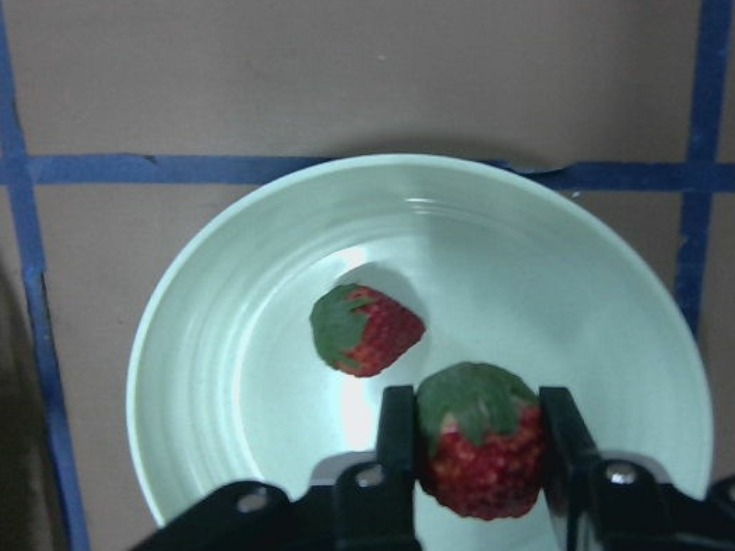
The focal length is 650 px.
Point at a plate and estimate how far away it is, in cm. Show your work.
Location: (519, 283)
Opposite edges: (133, 346), (680, 318)
Apparent span = √((680 − 133)² + (346 − 318)²) = 548 px
Real span ≈ 17.7 cm
Depth = focal length × real span ÷ apparent span = 650 × 17.7 ÷ 548 = 21.0 cm
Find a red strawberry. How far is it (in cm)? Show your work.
Location: (362, 329)
Opposite edges: (326, 294), (393, 360)
Apparent span = √((393 − 326)² + (360 − 294)²) = 94 px
Real span ≈ 3.0 cm
Depth = focal length × real span ÷ apparent span = 650 × 3.0 ÷ 94 = 20.7 cm
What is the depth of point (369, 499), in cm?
10.6
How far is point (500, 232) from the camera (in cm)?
21.2
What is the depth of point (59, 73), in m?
0.219
